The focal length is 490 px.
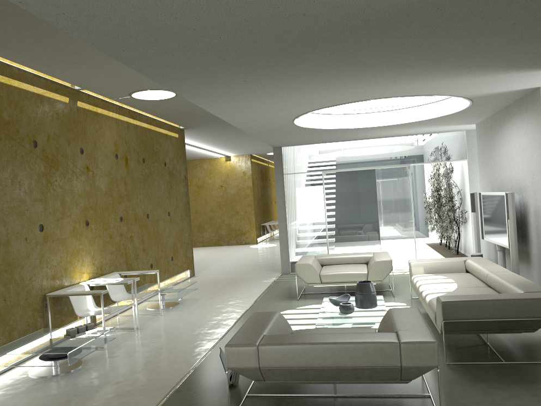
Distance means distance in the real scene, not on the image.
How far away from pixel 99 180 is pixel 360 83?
419cm

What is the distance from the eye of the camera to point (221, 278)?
10.3 m

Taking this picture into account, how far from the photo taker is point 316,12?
2.94 meters

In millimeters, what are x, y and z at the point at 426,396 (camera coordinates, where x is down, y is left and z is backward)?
(1487, -1199, -3713)

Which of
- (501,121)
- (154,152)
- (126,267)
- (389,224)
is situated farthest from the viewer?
(389,224)

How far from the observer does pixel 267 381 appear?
3.58 m

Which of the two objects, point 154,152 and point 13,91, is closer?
point 13,91

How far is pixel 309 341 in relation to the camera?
3408mm

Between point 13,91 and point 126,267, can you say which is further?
point 126,267

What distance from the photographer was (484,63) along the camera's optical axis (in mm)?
4446

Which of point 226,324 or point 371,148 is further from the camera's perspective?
point 371,148

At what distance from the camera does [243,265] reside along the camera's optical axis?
1209cm

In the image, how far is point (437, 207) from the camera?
453 inches

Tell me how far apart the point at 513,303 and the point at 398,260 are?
568cm

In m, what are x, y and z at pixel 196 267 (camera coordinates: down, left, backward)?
(1.65, 1.88, -12.31)

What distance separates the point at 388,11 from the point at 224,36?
1.07 metres

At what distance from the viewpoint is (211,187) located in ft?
59.1

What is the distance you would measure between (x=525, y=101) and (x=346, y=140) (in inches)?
164

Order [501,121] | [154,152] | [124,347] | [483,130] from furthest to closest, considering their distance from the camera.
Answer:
[154,152]
[483,130]
[501,121]
[124,347]

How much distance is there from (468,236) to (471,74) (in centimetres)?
590

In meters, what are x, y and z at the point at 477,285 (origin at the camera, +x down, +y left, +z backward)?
(0.97, -2.43, -5.69)

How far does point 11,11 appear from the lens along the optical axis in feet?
13.2

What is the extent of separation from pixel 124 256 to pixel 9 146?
2882 mm
